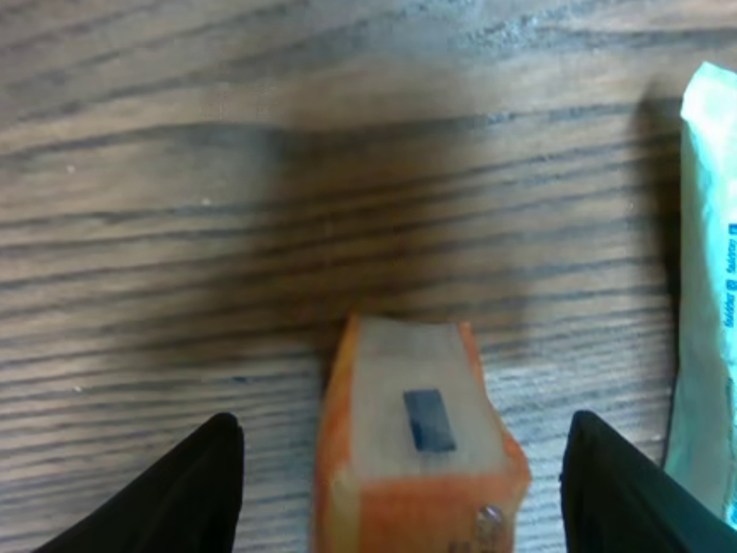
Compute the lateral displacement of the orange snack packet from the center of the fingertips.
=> Right by 0.4cm.
